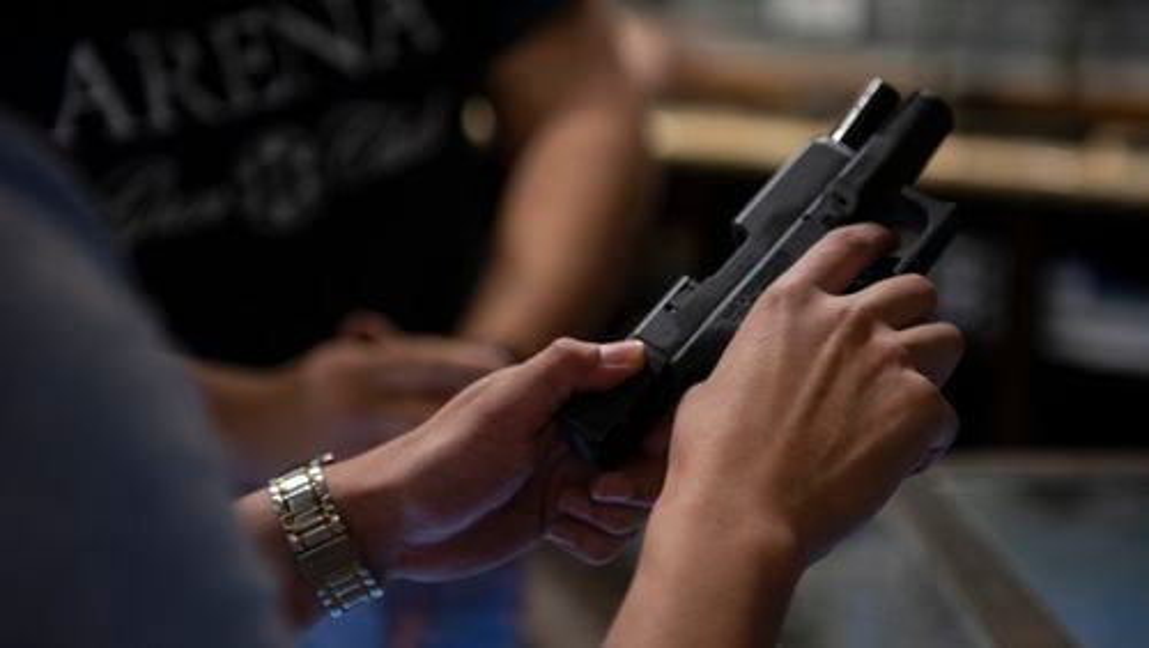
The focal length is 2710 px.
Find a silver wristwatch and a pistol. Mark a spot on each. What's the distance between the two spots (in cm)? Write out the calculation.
Silver wristwatch: at (320, 538), depth ≈ 105.4 cm
Pistol: at (770, 249), depth ≈ 100.7 cm
Offset in the image plane ≈ 20.4 cm
Depth offset = 105.4 − 100.7 = 4.7 cm
Straight-line distance = √(offset in the image plane² + depth offset²) = √(20.4² + 4.7²) = 20.9 cm
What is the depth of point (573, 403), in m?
1.006
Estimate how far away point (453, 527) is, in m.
1.064
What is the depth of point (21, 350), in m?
0.747
